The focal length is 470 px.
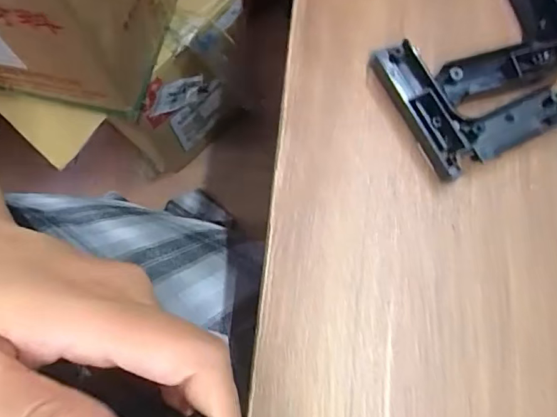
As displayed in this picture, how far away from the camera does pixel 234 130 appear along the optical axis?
99.6 centimetres

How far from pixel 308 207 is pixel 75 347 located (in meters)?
0.121

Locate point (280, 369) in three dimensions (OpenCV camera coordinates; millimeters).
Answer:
(1, 69, 201)

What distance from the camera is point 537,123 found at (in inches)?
8.55

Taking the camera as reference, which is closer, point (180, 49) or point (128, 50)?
point (128, 50)

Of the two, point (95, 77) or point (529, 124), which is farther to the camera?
point (95, 77)

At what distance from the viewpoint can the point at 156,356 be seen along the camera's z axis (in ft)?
0.429

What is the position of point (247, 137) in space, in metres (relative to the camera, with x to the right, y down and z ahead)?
(-0.065, -0.150, 1.000)

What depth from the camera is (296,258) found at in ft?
0.704

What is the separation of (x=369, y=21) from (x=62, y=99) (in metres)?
0.525

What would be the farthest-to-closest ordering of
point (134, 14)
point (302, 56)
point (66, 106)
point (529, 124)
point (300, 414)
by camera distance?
point (66, 106) → point (134, 14) → point (302, 56) → point (529, 124) → point (300, 414)

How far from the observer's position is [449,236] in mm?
217

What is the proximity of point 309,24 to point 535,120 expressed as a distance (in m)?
0.121

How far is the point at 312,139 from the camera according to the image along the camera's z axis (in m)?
0.229

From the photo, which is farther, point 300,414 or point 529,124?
point 529,124

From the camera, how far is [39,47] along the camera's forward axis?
1.701 feet

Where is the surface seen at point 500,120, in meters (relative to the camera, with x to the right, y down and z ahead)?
(0.104, -0.041, 0.222)

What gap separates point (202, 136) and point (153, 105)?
0.672ft

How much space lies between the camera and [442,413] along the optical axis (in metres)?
0.195

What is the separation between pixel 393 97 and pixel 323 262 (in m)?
0.088

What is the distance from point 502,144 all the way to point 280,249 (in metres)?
0.111

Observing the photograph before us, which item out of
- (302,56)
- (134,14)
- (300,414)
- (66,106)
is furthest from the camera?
(66,106)

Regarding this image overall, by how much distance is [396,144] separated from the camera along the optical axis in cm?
22.9
